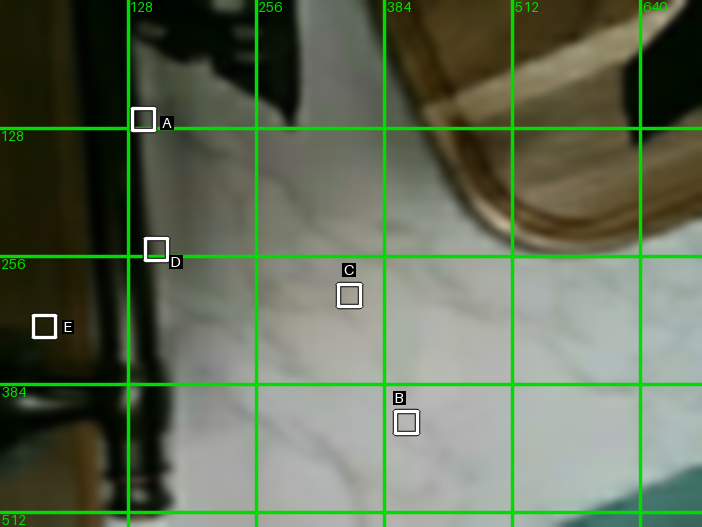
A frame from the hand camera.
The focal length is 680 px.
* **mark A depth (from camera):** 324 millimetres
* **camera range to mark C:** 320 millimetres
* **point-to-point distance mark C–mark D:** 96 millimetres
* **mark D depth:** 324 millimetres
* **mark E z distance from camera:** 283 millimetres
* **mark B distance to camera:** 318 millimetres
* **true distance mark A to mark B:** 192 millimetres
